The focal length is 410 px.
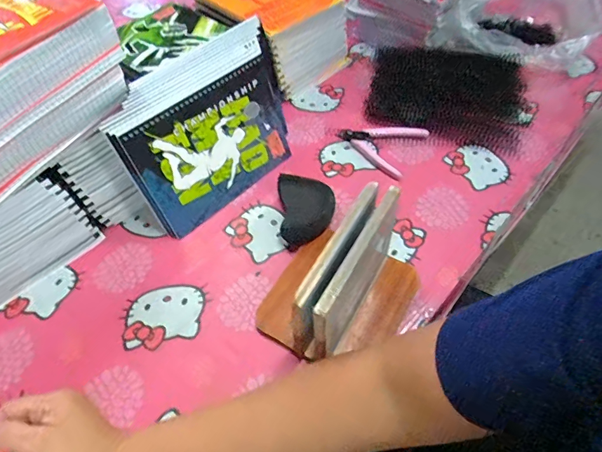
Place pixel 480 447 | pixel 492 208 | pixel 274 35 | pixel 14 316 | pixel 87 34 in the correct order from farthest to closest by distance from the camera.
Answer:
pixel 274 35 > pixel 492 208 > pixel 14 316 > pixel 87 34 > pixel 480 447

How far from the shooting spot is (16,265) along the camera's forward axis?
1.457 feet

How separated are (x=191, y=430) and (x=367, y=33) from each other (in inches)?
27.38

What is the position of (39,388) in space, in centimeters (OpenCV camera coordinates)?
(-25.5, 15.9, 39.8)

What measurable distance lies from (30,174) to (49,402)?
0.220m

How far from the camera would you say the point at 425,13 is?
659 millimetres

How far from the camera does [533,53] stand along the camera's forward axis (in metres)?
0.627

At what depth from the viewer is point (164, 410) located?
38.6 centimetres

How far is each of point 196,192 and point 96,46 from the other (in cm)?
18.2

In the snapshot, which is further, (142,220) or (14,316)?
(142,220)

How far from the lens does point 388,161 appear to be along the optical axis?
0.564 metres

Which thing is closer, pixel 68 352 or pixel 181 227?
pixel 68 352

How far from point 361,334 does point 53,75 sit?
387mm

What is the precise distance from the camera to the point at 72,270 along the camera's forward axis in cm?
48.4

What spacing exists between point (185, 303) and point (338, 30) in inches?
19.18

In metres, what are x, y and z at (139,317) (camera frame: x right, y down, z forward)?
(-0.175, 0.099, 0.441)

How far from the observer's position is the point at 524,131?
1.916ft

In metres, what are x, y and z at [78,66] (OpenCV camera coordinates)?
(-0.222, -0.158, 0.406)

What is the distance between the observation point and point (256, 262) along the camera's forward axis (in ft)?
1.568

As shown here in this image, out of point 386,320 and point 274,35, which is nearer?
point 386,320

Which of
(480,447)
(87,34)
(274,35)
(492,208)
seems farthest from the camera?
(274,35)

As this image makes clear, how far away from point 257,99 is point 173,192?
0.515ft

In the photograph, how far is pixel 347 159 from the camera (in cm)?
57.1
